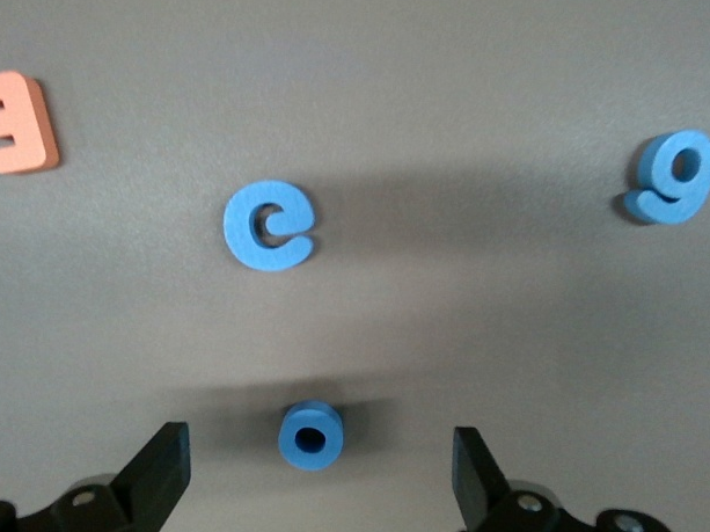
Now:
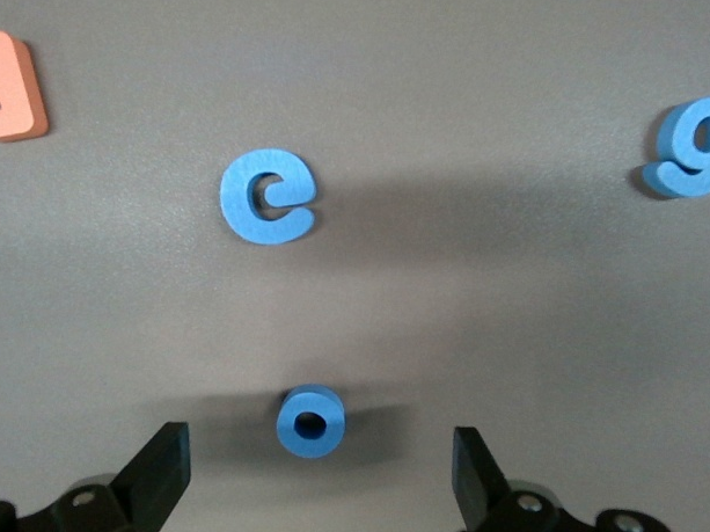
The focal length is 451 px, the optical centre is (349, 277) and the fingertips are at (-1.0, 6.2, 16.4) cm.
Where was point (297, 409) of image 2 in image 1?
[297, 425]
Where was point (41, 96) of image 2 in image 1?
[52, 132]
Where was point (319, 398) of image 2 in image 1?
[318, 414]
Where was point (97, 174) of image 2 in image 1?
[106, 203]
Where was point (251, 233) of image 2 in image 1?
[254, 260]
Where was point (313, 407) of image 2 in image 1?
[313, 423]
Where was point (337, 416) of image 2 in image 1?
[336, 431]
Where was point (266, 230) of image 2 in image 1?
[268, 257]
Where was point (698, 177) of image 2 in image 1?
[676, 206]
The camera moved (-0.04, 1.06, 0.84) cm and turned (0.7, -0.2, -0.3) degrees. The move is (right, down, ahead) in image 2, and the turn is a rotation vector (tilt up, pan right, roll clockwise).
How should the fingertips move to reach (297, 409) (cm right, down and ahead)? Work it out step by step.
In image 1: (297, 425)
Lens distortion: small
With the camera's turn undone = (297, 425) rotated by (-0.7, 0.2, 0.3) degrees = (298, 431)
Shift in y = 431 - 409 = 22 px
Pixels from centre = 431 - 277 = 154 px
Depth = (focal length * move down - pixels from centre * move ahead) / shift = (451 * 1.06 - 154 * 0.84) / 22 = (478.06 - 129.36) / 22 = 348.7 / 22 = 15.8 cm
Right of the camera = (x - centre x) * depth / focal length = (297 - 349) * 15.8 / 451 = -1.8 cm
Down from the camera = (y - centre y) * depth / focal length = (409 - 277) * 15.8 / 451 = 4.6 cm
Offset = (right, down, depth) - fingertips = (-1.8, 4.6, 15.8) - (-1.0, 6.2, 16.4) = (-0.8, -1.6, -0.6) cm
Would the fingertips close on that exact spot? maybe
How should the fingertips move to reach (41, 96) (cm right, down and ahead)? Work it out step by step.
In image 1: (52, 132)
Lens distortion: small
With the camera's turn undone = (52, 132) rotated by (-0.7, 0.2, 0.3) degrees = (56, 137)
Shift in y = 137 - 96 = 41 px
Pixels from centre = 137 - 277 = -140 px
Depth = (focal length * move down - pixels from centre * move ahead) / shift = (451 * 1.06 - (-140) * 0.84) / 41 = (478.06 - (-117.6)) / 41 = 595.66 / 41 = 14.5 cm
Right of the camera: about -10.1 cm
Down from the camera: about -5.9 cm
Offset = (right, down, depth) - fingertips = (-10.1, -5.9, 14.5) - (-1.0, 6.2, 16.4) = (-9.1, -12.1, -1.9) cm
Would the fingertips close on that exact spot? no
